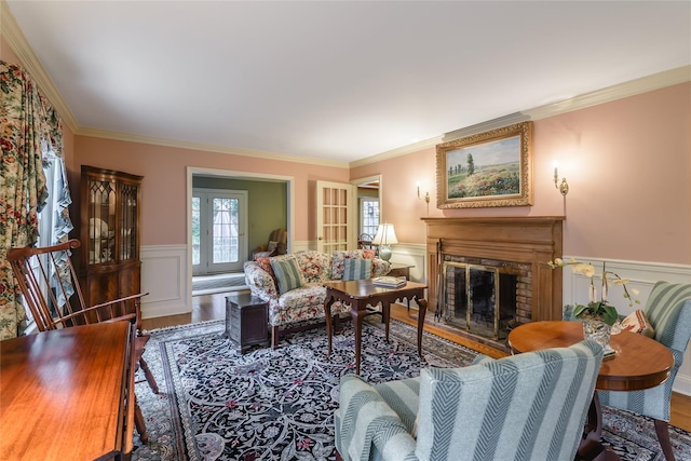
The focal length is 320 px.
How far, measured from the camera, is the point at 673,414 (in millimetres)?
2193

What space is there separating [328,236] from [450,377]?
5.12m

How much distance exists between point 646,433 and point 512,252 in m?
1.84

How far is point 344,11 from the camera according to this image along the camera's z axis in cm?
182

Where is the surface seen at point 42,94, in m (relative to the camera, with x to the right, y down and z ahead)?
(-2.42, -1.09, 2.58)

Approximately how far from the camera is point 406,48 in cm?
221

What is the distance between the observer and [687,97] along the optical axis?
2.47 metres

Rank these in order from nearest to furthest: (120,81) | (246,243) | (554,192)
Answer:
1. (120,81)
2. (554,192)
3. (246,243)

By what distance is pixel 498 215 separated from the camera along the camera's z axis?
3.79m

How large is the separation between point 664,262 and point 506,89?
1906mm

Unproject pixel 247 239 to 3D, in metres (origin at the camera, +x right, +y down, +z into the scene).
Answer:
(-2.59, 0.23, 8.58)

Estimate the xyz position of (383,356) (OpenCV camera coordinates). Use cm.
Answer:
(36, 119, 304)

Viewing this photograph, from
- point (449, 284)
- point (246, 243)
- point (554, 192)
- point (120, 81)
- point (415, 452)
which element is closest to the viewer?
point (415, 452)

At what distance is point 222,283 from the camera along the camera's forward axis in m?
6.86

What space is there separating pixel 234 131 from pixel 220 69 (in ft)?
5.50

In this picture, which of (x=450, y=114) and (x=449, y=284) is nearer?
(x=450, y=114)

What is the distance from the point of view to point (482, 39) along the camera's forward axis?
211 cm

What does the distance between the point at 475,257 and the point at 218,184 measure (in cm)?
665

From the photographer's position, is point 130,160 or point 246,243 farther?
point 246,243

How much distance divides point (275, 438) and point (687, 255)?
325 cm

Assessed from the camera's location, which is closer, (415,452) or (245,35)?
(415,452)

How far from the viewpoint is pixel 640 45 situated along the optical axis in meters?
2.20

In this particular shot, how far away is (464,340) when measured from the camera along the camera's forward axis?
3.49 metres
